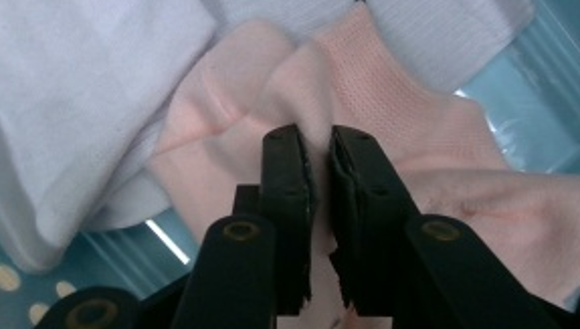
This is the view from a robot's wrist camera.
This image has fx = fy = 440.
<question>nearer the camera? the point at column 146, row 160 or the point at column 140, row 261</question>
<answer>point at column 146, row 160</answer>
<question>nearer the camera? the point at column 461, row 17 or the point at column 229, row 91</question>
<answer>point at column 229, row 91</answer>
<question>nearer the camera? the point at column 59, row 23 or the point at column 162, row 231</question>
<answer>point at column 59, row 23</answer>
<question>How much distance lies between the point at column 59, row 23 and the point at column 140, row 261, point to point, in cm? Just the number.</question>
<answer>8.5</answer>
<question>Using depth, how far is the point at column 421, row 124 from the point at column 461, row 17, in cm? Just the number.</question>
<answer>5.4</answer>
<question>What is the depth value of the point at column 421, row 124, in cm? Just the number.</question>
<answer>13.0</answer>
